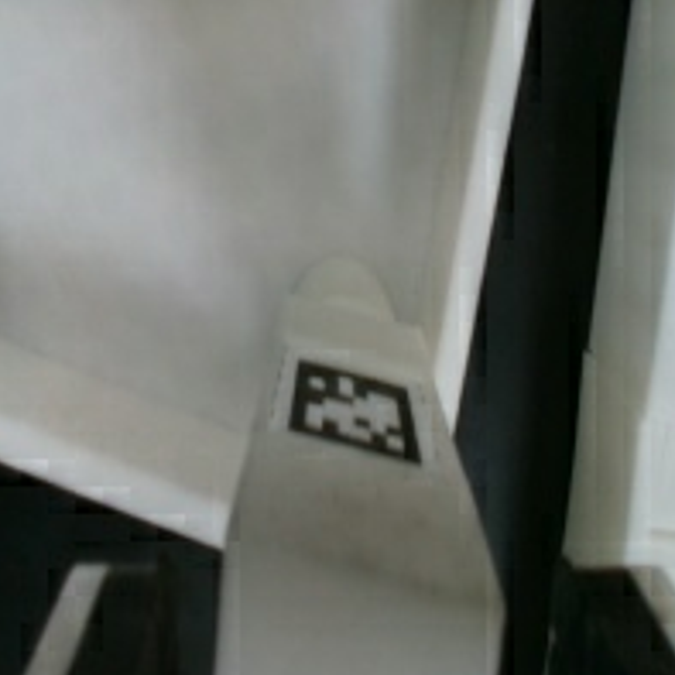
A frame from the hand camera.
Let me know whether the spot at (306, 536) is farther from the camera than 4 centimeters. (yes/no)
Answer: yes
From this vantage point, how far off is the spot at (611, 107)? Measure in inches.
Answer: Roughly 6 inches from the viewpoint.
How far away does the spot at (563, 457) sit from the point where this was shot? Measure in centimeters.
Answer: The depth is 16 centimeters.
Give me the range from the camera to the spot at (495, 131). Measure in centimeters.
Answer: About 11 centimeters.
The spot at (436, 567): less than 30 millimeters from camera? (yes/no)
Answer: no
